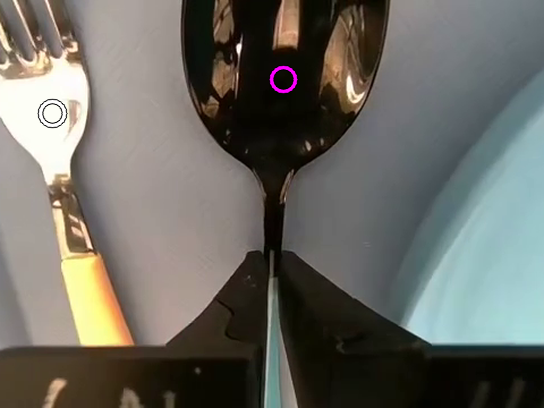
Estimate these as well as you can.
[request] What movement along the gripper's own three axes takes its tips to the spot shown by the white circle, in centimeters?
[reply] left 5.6 centimeters, then up 4.6 centimeters, then back 0.2 centimeters
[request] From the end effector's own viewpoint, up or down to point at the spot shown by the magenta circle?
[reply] up
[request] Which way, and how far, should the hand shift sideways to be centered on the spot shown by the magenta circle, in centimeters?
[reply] right 0.2 centimeters
